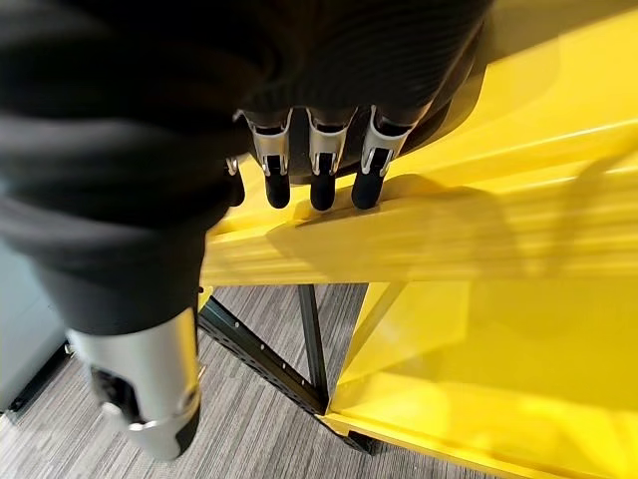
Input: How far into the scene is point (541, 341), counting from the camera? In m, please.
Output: That's 0.416 meters.
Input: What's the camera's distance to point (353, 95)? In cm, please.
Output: Close to 7.5 centimeters.
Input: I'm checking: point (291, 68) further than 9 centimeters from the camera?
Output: no
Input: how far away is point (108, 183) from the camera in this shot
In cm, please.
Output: It's roughly 4.5 centimeters from the lens.
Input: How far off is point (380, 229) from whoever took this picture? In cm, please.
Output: I'd estimate 13.8 centimeters.
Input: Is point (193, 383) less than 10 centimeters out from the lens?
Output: yes
